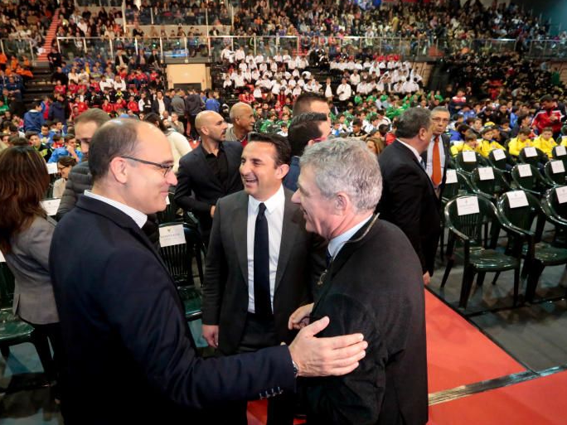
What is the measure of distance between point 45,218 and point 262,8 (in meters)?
20.2

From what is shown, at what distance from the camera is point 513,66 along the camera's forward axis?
59.9 ft

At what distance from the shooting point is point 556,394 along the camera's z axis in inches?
111

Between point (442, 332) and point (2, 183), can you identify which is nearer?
point (2, 183)

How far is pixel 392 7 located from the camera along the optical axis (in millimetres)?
22082

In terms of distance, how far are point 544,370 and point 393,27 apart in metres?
21.5

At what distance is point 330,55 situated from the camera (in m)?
16.5

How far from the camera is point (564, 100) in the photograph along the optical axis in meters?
16.0

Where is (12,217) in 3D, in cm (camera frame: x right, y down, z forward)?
(-145, 3, 185)

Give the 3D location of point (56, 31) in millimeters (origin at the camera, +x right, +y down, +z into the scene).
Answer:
(-10305, -8224, 15880)

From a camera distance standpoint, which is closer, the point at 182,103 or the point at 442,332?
the point at 442,332

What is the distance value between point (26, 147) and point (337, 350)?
6.71ft

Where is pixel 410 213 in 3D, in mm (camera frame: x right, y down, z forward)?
(846, 7, 2646)

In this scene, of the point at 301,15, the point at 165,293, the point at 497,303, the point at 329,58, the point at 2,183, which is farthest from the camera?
the point at 301,15

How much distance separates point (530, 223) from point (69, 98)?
520 inches

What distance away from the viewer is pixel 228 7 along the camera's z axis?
1880 centimetres

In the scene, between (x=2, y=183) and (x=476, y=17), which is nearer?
(x=2, y=183)

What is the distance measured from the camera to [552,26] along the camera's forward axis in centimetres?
2354

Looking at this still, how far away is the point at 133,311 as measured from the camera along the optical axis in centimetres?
99

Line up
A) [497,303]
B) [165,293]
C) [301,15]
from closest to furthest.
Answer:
1. [165,293]
2. [497,303]
3. [301,15]

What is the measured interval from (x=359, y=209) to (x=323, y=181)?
15cm

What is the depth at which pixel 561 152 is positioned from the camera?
23.0ft

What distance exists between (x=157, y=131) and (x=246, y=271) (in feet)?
3.04
